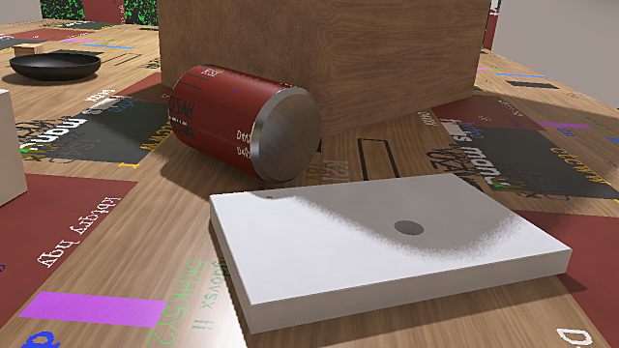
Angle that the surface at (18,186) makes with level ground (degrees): 90
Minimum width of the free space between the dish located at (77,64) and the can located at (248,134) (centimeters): 29
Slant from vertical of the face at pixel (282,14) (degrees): 0
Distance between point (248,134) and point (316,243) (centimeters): 11
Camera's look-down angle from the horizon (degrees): 23
